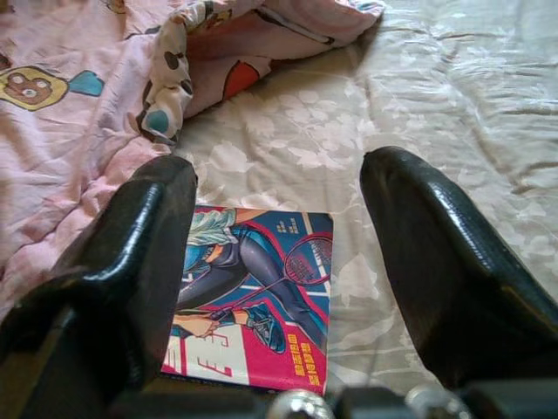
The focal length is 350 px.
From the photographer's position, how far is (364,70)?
49.6cm

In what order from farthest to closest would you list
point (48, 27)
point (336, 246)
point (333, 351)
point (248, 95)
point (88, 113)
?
point (48, 27) → point (248, 95) → point (88, 113) → point (336, 246) → point (333, 351)

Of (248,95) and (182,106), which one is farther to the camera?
(248,95)

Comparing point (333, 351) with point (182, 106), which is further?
point (182, 106)

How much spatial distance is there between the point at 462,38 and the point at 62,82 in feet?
1.91

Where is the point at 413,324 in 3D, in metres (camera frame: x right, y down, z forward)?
(0.032, 0.027, 0.078)

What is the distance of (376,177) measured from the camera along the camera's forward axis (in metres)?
0.09

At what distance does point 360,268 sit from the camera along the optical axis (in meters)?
0.30

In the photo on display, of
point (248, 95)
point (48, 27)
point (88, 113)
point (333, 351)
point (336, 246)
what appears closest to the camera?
point (333, 351)

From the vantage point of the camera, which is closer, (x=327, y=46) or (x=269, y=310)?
(x=269, y=310)

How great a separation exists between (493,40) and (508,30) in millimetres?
51

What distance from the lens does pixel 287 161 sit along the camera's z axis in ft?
1.24

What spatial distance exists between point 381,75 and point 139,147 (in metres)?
0.34

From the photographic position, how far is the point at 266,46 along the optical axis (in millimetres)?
455

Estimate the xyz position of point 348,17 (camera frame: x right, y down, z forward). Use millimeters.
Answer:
(104, -269, 486)

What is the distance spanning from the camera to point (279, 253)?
0.955ft

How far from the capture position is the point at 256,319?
0.26 meters

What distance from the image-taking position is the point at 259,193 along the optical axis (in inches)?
13.79

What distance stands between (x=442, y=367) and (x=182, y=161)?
0.08 m

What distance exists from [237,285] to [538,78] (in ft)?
1.68

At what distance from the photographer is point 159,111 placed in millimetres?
374

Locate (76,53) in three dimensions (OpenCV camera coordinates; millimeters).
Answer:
(-247, -192, 431)

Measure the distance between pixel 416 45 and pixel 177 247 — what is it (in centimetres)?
58.2
